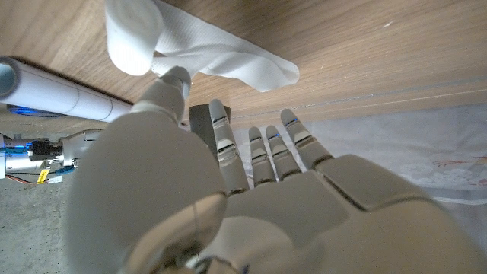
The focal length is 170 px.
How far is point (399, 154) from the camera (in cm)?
47.5
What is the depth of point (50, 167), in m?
0.339
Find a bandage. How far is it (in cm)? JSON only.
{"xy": [183, 49], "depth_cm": 13.5}
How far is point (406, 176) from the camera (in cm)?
46.2
